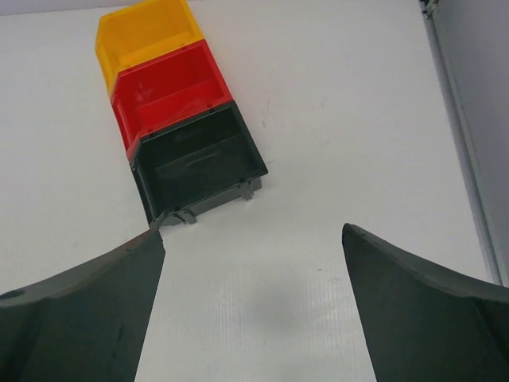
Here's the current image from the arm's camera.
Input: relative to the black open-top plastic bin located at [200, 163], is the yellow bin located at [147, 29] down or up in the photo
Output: Up.
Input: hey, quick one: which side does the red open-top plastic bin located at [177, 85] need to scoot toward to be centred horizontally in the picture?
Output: Right.
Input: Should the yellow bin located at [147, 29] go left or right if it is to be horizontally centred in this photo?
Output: Right.
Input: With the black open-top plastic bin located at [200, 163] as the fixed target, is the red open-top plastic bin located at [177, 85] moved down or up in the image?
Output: Down.
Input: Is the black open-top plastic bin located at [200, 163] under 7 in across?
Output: Yes.
